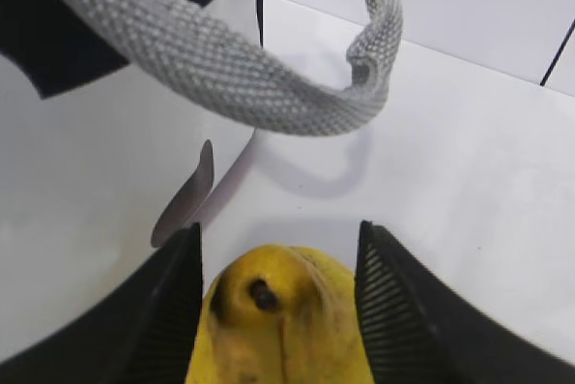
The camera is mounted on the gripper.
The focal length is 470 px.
The sideways and vertical offset from the gripper's axis to the pear at column 281, row 329 is 0 millimetres right and 15 millimetres down.
